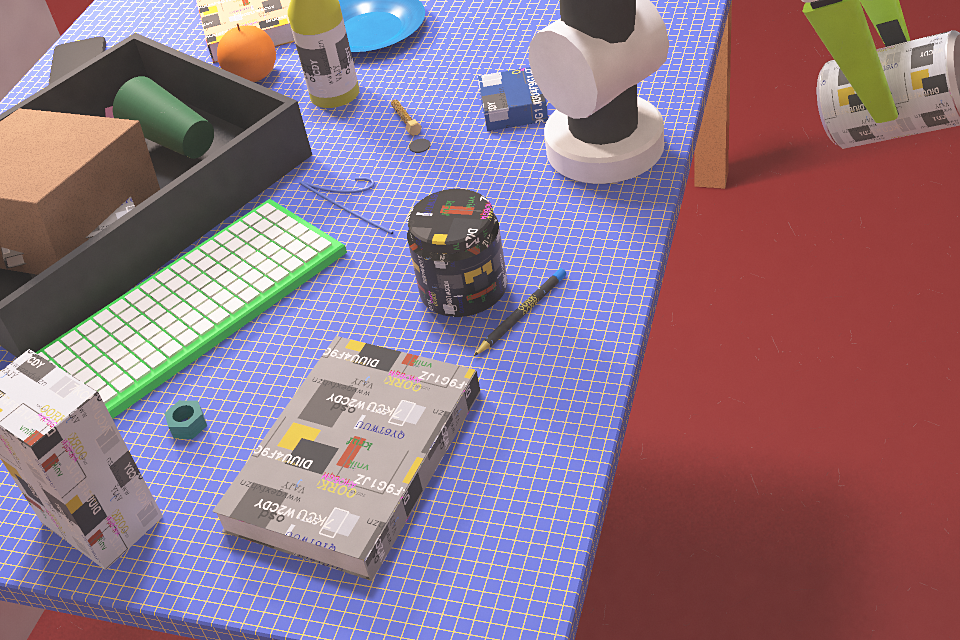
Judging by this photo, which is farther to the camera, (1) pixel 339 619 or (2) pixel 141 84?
(2) pixel 141 84

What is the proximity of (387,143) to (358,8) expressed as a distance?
308 mm

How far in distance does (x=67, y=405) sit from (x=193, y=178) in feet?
1.350

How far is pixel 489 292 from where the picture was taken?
114.3 centimetres

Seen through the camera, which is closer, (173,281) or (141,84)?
(173,281)

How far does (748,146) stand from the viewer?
279.1 centimetres

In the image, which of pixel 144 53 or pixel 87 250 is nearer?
pixel 87 250

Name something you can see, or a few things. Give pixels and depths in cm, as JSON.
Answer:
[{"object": "pen", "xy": [521, 310], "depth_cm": 114.2}, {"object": "nut", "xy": [183, 413], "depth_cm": 110.5}]

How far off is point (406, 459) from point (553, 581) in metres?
0.163

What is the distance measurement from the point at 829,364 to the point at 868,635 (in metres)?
0.582

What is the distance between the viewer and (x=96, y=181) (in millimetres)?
1250

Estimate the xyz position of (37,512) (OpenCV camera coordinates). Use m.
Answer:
(-0.379, 0.165, 1.023)

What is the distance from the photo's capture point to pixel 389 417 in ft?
3.407

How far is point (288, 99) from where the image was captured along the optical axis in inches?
52.65

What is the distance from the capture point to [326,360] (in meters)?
1.099

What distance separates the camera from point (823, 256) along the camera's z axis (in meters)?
2.494

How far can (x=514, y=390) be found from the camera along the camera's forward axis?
3.550ft

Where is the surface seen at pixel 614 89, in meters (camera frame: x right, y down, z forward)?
(0.136, -0.232, 1.204)
